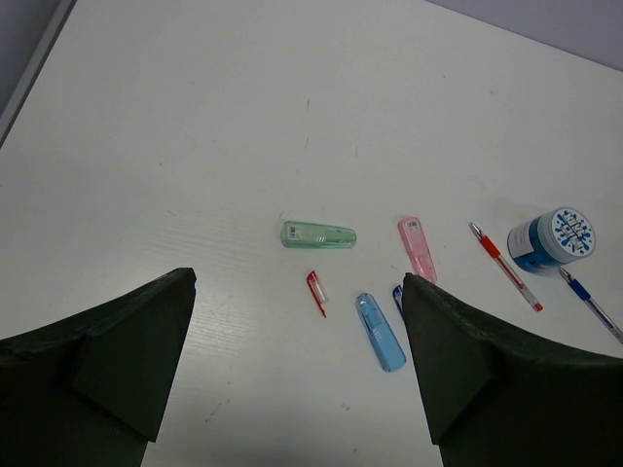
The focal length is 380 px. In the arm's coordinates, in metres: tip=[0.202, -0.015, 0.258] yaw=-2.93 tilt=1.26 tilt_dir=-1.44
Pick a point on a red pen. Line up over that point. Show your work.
Red pen: at (483, 238)
Going straight down, the gripper lands at: (240, 340)
Gap right in the image ≈ 0.290 m
Gap up in the image ≈ 0.133 m
Image right, in the arm's axes = (cos(yaw), sin(yaw)) = (cos(-2.93), sin(-2.93)) = (-0.978, -0.210)
Image up, in the arm's axes = (-sin(yaw), cos(yaw)) = (0.210, -0.978)
Move = gap right × image right + gap up × image up = 0.290 × (-0.978, -0.210) + 0.133 × (0.210, -0.978) = (-0.256, -0.191) m
Goal = tip + move = (0.202, -0.015) + (-0.256, -0.191) = (-0.054, -0.206) m
Distance to move = √((-0.256)² + (-0.191)²) = 0.319 m
Lined up to begin with (within 0.02 m)? 0.319 ≥ 0.02, so no
